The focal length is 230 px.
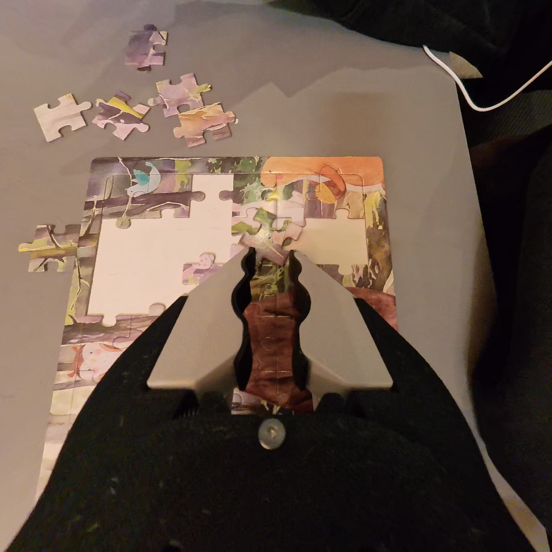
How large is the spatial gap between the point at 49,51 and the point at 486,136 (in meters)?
0.412

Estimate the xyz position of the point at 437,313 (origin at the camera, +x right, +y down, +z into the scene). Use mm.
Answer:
(106, 25, 152)

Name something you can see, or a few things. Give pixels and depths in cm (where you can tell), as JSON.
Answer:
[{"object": "puzzle board", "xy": [149, 268], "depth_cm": 15.9}, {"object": "white cable", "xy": [483, 109]}]

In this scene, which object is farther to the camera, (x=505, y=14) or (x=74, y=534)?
(x=505, y=14)

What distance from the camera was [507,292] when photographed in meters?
0.152

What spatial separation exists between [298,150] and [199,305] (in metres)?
0.143

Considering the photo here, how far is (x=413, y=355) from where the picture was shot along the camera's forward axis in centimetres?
7.2

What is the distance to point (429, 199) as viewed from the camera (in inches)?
6.57

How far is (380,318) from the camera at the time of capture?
8.6 cm

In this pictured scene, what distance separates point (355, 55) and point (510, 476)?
297mm

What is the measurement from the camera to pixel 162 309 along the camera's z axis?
153 millimetres

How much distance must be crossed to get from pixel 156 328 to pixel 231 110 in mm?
180

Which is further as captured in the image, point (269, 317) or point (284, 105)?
point (284, 105)

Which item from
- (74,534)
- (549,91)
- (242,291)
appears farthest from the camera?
(549,91)

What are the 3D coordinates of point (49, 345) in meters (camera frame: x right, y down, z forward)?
(-0.146, 0.045, 0.149)

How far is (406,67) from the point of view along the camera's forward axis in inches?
7.43

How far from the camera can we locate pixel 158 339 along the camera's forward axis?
7.7cm

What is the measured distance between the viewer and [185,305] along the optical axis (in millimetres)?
91
